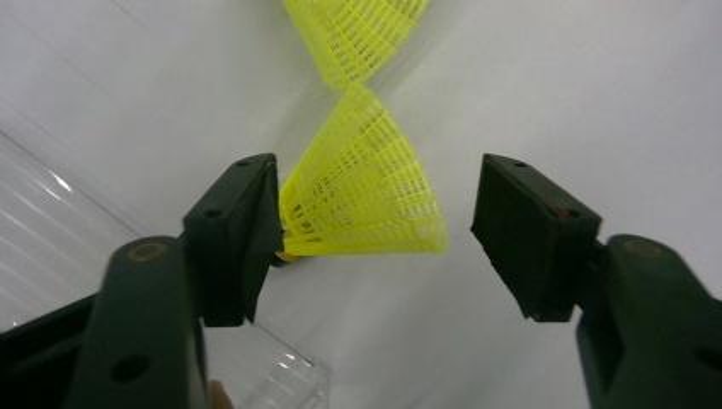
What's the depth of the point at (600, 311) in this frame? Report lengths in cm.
The camera is 7.2 cm from the point at (600, 311).
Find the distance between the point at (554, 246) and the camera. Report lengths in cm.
7.6 cm.
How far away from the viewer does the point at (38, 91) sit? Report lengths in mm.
The point at (38, 91) sits about 146 mm away.
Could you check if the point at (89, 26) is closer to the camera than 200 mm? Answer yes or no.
Yes.
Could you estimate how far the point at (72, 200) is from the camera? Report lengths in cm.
It's 15.6 cm away.
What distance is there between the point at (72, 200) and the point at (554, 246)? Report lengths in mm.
About 182 mm.
